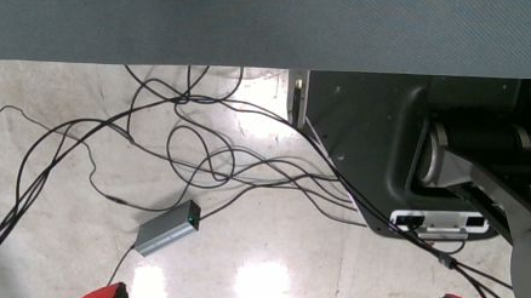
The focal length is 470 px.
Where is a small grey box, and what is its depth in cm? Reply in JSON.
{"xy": [166, 227], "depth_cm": 137.0}
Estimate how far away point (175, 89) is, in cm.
117.7
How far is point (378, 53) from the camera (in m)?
0.194
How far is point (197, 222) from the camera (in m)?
1.372
